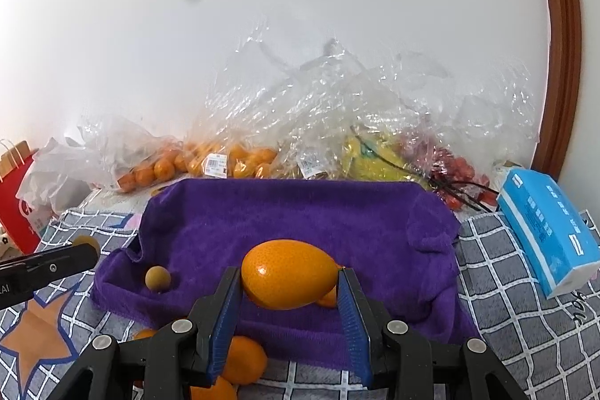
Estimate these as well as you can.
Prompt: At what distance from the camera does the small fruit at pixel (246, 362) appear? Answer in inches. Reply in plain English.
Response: The depth of the small fruit at pixel (246, 362) is 7 inches.

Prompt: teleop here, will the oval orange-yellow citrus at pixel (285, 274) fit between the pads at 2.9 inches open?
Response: Yes

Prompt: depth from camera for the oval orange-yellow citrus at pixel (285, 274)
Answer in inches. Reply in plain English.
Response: Looking through the camera, the oval orange-yellow citrus at pixel (285, 274) is about 4 inches away.

